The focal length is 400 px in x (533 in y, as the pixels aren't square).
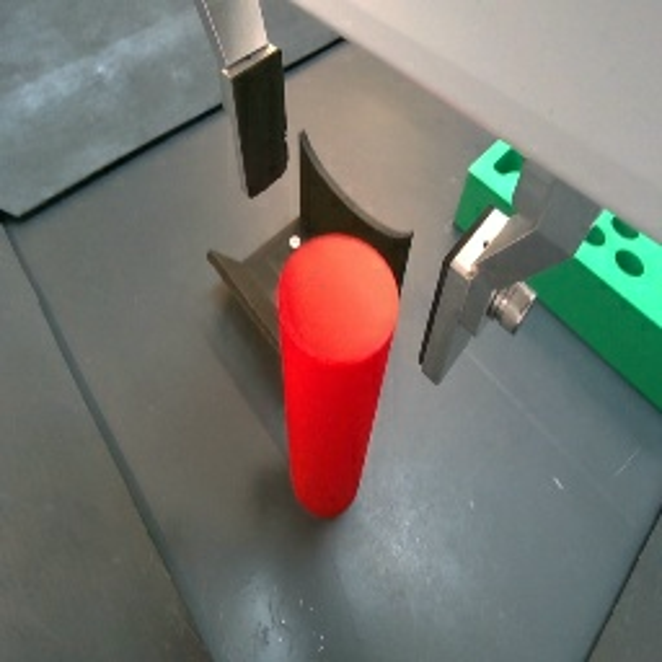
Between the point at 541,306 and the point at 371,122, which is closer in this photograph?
the point at 541,306

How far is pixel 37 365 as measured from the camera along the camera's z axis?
0.946 ft

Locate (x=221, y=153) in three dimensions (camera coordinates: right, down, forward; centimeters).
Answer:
(-11.1, -14.4, 43.6)

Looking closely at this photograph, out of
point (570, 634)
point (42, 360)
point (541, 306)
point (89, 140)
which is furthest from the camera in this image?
point (89, 140)

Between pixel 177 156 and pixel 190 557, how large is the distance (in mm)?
313

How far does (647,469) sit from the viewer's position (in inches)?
11.52

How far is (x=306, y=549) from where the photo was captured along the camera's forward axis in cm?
26.4

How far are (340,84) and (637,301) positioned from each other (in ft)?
1.197

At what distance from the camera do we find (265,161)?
167 millimetres

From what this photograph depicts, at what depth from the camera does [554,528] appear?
0.895 ft

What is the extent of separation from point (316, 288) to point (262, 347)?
0.173 meters

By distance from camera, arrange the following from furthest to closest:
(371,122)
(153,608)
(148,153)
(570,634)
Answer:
(371,122) > (148,153) > (570,634) > (153,608)

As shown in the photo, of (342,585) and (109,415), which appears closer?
(342,585)

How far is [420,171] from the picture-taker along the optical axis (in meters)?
0.432

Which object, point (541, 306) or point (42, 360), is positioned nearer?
point (42, 360)

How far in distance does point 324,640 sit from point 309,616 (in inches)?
0.53

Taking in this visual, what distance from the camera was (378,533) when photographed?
26.9 centimetres

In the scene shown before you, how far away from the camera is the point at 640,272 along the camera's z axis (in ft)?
1.049

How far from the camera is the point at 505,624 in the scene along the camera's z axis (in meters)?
0.247

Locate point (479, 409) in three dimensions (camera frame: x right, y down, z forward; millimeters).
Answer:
(121, 46, 311)

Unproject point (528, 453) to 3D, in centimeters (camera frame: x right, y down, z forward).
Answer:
(15.2, 6.8, 29.6)

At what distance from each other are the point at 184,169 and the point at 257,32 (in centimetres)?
30.8
